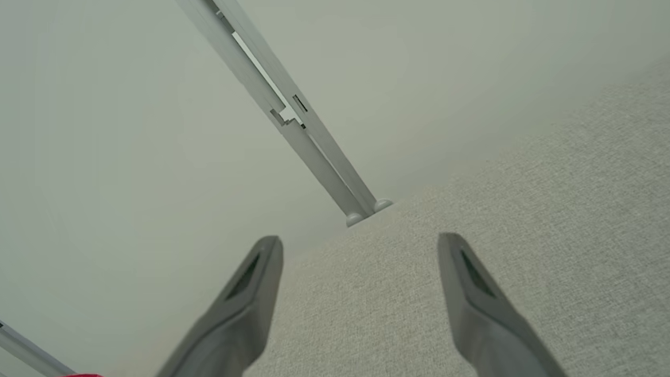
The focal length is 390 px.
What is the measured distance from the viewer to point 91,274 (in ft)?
3.115

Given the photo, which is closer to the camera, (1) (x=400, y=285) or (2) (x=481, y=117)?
(1) (x=400, y=285)

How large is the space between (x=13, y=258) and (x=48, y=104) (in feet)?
1.458

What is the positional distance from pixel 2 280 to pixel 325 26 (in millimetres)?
1017

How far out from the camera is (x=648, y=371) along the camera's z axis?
6.81 inches

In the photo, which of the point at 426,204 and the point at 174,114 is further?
the point at 174,114

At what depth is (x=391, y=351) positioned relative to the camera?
274 millimetres

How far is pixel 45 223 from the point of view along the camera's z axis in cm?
89.0

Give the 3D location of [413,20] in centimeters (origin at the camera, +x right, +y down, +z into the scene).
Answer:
(12.4, -26.3, 63.0)

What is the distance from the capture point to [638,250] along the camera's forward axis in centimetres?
22.4

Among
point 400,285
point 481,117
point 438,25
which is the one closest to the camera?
point 400,285

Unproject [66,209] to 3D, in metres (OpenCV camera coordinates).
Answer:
(-0.586, 0.047, 0.866)

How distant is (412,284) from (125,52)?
2.158ft

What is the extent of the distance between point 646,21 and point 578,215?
0.523m

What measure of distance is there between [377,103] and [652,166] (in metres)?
0.470

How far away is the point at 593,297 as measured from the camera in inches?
8.59

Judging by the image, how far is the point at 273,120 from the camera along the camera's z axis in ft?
2.416

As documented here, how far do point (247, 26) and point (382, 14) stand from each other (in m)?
0.219

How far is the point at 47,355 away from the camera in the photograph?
43.47 inches

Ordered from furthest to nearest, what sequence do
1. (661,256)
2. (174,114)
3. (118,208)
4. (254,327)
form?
1. (118,208)
2. (174,114)
3. (661,256)
4. (254,327)

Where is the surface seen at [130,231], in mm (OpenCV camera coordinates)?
(-452, 96, 879)

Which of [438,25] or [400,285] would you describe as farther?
[438,25]

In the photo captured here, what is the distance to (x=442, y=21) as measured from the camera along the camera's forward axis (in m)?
0.626
